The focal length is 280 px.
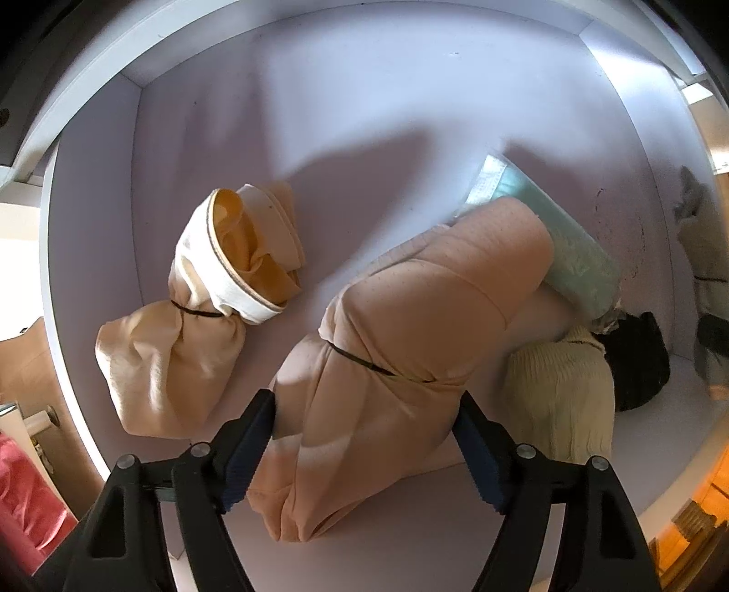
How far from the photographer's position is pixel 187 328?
0.277m

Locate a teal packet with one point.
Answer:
(570,245)

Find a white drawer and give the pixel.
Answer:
(365, 114)

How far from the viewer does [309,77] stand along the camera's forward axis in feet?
0.406

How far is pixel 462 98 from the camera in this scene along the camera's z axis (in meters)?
0.119
